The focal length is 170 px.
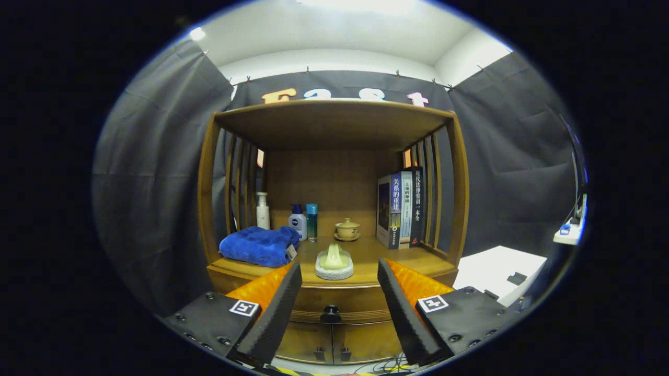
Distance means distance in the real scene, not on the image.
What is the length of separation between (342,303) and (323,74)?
164.9cm

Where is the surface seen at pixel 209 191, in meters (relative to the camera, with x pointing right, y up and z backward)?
(-0.288, 0.008, -0.301)

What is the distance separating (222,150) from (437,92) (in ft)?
6.37

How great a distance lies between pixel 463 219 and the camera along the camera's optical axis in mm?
282

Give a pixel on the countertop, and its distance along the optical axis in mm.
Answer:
(376,255), 423 mm

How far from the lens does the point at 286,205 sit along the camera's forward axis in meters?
0.65

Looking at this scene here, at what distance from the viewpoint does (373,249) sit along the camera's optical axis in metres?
0.48

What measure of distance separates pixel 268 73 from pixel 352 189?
61.47 inches

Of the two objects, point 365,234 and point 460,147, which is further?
point 365,234

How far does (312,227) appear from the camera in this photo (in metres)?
0.57

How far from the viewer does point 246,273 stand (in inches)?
11.23

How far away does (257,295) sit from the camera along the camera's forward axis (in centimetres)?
8.0

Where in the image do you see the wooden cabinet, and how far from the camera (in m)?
(334, 292), 0.273 m

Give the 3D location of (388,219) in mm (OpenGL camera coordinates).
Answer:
(147, -84, -488)

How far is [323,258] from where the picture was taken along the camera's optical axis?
1.091 ft

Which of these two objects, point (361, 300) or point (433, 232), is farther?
point (433, 232)

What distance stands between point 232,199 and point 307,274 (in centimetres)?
31.5

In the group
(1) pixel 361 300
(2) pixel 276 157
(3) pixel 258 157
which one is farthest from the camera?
(2) pixel 276 157

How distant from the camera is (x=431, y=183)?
0.43 m

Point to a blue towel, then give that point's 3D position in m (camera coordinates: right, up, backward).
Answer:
(258, 246), at (-0.175, -0.130, -0.331)
